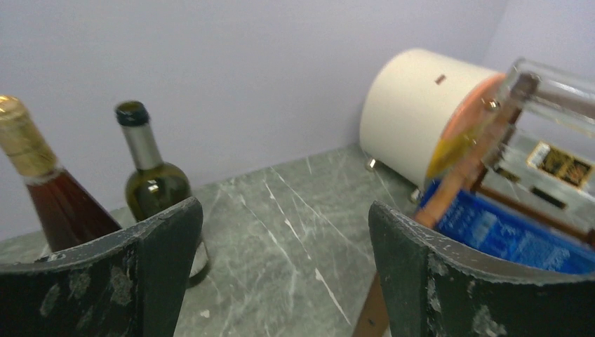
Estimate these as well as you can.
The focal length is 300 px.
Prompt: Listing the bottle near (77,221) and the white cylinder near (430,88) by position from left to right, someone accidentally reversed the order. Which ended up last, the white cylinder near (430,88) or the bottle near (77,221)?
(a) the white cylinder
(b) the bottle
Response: (b)

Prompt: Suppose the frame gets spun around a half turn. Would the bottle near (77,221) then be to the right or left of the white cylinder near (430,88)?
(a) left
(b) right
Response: (b)

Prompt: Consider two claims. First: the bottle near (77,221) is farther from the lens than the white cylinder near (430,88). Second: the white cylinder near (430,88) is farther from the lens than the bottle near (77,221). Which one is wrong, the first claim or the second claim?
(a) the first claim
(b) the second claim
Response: (a)

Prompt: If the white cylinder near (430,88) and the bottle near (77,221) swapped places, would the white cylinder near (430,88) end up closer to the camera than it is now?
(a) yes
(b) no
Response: (a)

